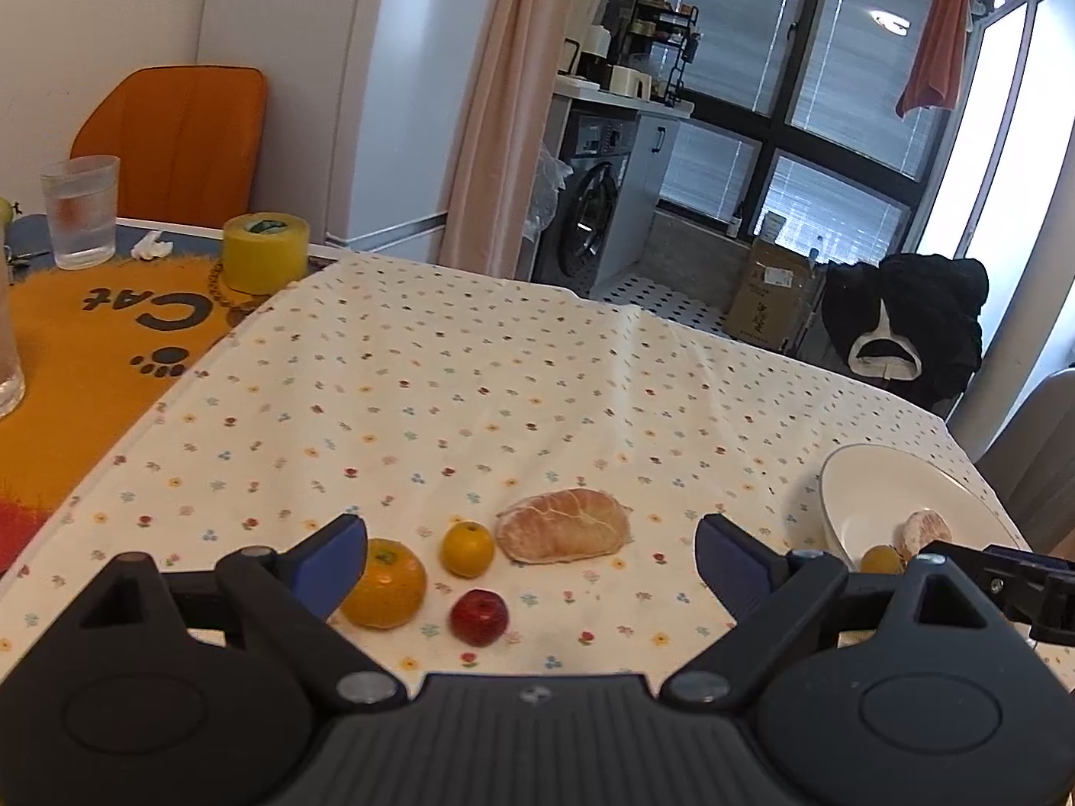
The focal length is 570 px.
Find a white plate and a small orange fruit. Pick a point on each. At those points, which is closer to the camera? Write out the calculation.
White plate: at (872, 488), depth ≈ 35.8 cm
Small orange fruit: at (469, 546), depth ≈ 25.0 cm
Comparison: 25.0 < 35.8
Closer to the camera: small orange fruit
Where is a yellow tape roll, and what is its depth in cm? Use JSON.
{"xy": [262, 247], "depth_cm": 42.1}
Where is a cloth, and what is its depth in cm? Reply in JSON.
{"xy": [935, 75], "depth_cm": 140.4}
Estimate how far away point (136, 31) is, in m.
0.76
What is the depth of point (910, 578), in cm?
7.6
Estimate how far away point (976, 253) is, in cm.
143.5
